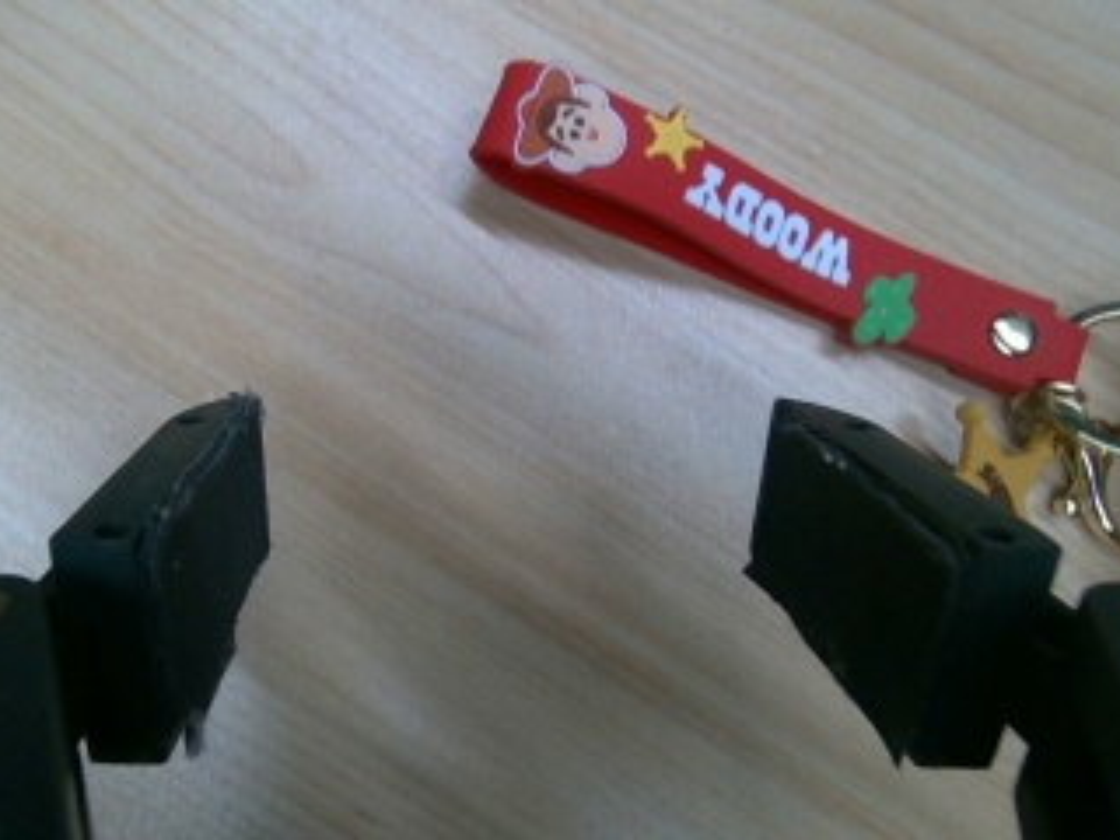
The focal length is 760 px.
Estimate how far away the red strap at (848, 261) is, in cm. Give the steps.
True span ≈ 10.7 cm
Edges: (494, 106), (1080, 363)
Apparent span = √((1080 - 494)² + (363 - 106)²) = 640 px
Distance from the camera = focal length · true span / apparent span = 760 · 10.7 / 640 = 12.7 cm
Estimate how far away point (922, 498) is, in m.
0.072
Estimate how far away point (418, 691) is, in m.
0.119
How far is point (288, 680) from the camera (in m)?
0.118
